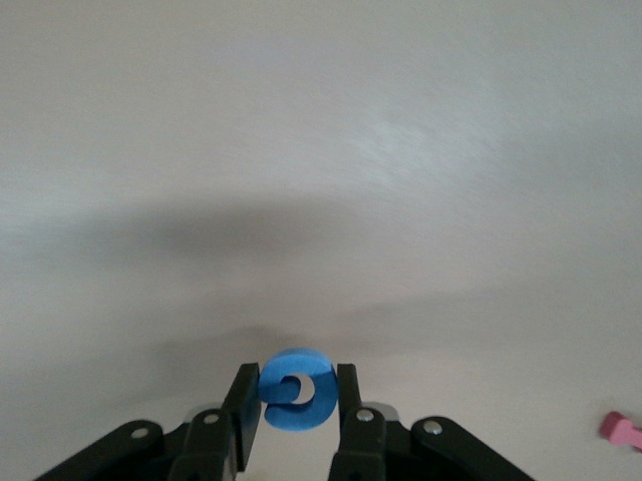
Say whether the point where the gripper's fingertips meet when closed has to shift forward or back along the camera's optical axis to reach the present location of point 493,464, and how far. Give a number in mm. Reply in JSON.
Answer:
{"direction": "back", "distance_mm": 71}

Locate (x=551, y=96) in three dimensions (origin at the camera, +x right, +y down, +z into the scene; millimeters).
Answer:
(114, -73, 193)

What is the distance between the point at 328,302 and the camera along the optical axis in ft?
0.670

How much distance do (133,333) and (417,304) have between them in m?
0.150

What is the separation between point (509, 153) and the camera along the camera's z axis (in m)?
0.197

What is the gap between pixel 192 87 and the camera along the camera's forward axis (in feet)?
0.609

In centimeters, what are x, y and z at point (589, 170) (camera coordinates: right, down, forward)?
(13.8, -3.7, 19.9)

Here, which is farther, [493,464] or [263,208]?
[263,208]

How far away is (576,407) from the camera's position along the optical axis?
0.719ft

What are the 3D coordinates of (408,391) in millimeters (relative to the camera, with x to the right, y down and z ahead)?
(47, 82, 213)

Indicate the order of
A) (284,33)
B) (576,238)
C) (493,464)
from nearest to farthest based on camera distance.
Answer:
(493,464), (284,33), (576,238)

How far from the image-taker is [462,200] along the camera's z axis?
0.199 m

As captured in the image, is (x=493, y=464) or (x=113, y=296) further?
(x=113, y=296)

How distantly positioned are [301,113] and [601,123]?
153 millimetres

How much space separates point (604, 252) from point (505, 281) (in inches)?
2.20

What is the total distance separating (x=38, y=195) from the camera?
0.190m

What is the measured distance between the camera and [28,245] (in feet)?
0.634

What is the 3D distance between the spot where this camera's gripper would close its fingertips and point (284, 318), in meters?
0.046

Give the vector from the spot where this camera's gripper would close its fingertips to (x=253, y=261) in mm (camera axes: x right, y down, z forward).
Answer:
(-25, -50, 36)

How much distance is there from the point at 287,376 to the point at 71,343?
128mm

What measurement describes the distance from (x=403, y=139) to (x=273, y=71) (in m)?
0.072

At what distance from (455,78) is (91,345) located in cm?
23.1

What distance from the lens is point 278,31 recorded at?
183 mm

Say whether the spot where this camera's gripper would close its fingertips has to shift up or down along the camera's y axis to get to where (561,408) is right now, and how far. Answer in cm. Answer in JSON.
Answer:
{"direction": "down", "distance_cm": 3.5}

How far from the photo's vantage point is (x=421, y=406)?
0.705ft

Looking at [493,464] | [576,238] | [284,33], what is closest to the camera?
[493,464]

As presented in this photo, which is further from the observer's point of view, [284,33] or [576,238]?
[576,238]
